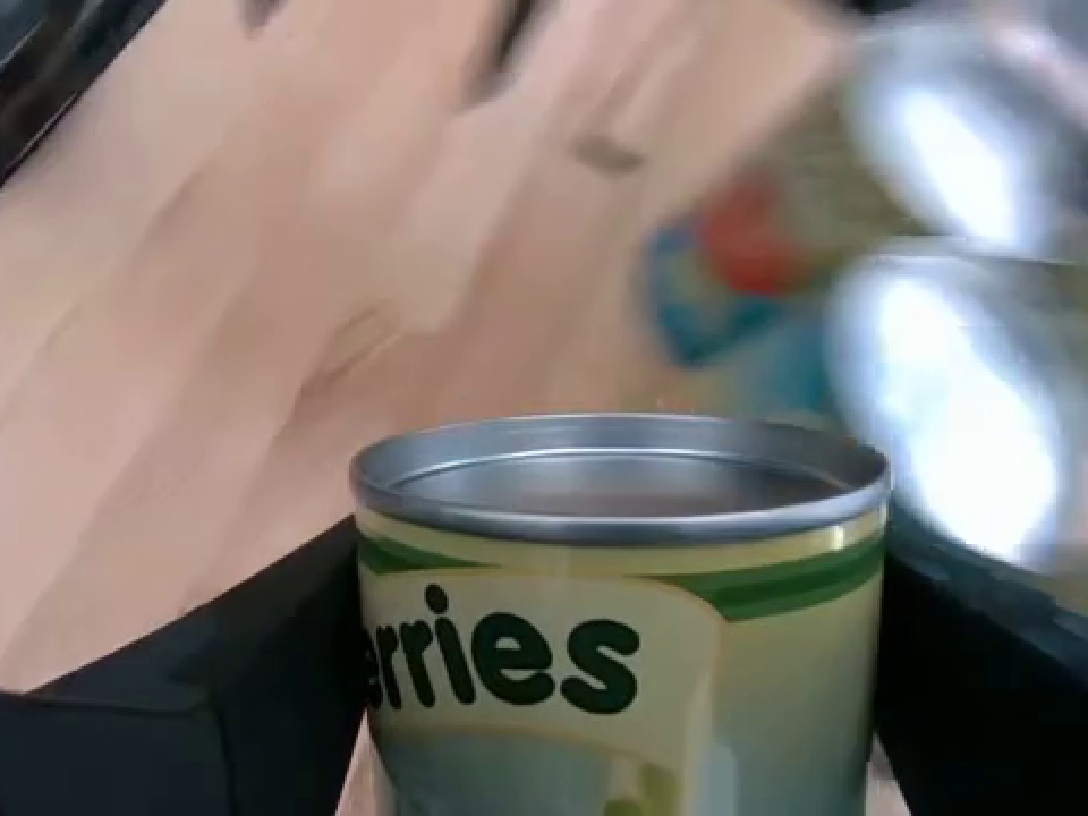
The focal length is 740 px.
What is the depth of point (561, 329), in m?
0.40
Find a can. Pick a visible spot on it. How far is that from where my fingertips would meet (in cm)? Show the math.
Where the fingertips would meet: pixel (615, 539), depth ≈ 10.9 cm
Can: pixel (617, 601), depth ≈ 6.8 cm
Ahead = object depth − fingertip depth = 6.8 − 10.9 = -4.1 cm
Right of the fingertips ≈ -0.4 cm
Down from the fingertips ≈ -0.1 cm
Straight-line distance = √(ahead² + right² + down²) = √((-4.1)² + (-0.4)² + (-0.1)²) = 4.1 cm
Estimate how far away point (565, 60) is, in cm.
45.4
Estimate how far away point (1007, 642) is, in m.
0.07
